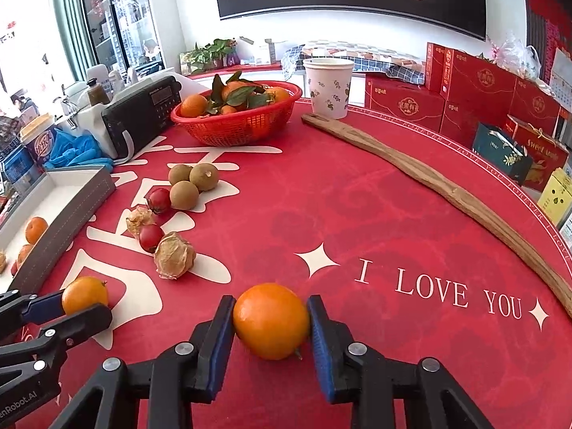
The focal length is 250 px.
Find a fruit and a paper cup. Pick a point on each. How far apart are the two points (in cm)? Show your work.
Fruit: pixel (269, 315), depth ≈ 9.6 cm
Paper cup: pixel (328, 74), depth ≈ 25.9 cm
Offset across the image ≈ 25.1 cm
Depth offset = 25.9 - 9.6 = 16.3 cm
Straight-line distance = √(offset across the image² + depth offset²) = √(25.1² + 16.3²) = 29.9 cm
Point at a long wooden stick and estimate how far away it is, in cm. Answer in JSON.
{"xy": [463, 200], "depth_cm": 16.9}
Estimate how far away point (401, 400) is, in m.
0.095
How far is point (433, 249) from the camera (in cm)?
15.1
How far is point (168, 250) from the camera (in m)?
0.148
